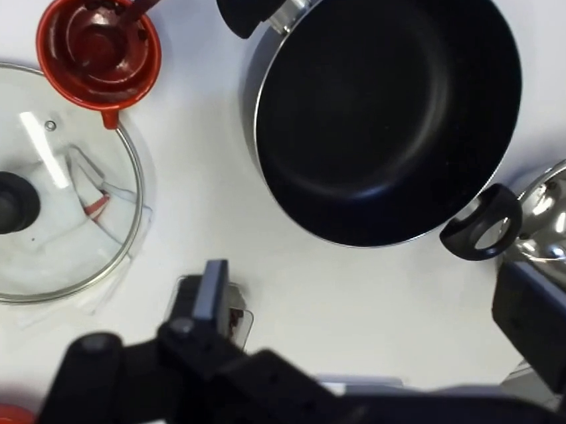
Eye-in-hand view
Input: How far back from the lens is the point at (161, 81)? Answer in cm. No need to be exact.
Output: roughly 47 cm
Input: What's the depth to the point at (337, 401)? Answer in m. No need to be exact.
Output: roughly 0.09 m
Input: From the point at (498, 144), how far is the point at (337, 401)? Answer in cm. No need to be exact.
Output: roughly 46 cm
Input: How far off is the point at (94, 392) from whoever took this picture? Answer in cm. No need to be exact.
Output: roughly 9 cm
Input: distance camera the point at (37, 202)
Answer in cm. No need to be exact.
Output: roughly 45 cm
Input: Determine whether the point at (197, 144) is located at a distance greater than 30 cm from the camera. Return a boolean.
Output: true
